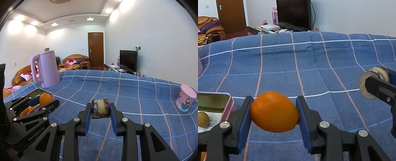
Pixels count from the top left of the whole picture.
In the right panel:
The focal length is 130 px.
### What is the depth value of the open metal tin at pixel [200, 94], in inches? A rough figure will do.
I'd say 7 inches.

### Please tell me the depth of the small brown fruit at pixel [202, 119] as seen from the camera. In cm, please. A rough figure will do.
Looks like 16 centimeters.

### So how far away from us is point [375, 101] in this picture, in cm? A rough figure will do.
The camera is 23 centimeters from point [375, 101].

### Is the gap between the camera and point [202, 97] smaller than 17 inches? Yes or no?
Yes.

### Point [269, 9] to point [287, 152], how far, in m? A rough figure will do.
Close to 2.84 meters.

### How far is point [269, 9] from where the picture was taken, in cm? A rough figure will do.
Roughly 245 centimeters from the viewpoint.

